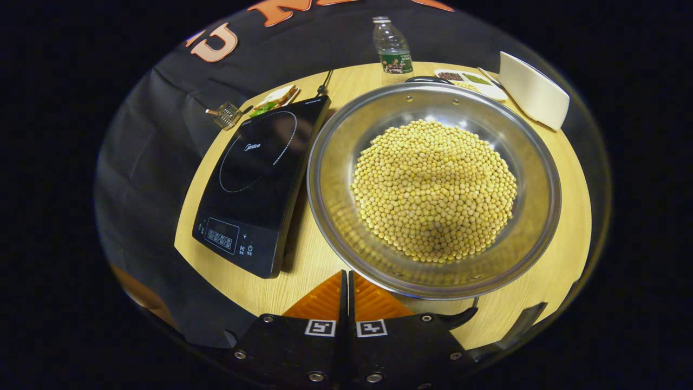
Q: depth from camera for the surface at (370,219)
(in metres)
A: 0.181 m
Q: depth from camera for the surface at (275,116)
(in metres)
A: 0.267 m
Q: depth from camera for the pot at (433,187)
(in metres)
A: 0.168 m
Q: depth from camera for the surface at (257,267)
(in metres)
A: 0.176 m
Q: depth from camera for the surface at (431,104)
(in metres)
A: 0.166 m
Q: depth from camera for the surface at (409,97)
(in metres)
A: 0.166 m
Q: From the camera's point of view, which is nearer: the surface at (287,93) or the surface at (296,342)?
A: the surface at (296,342)
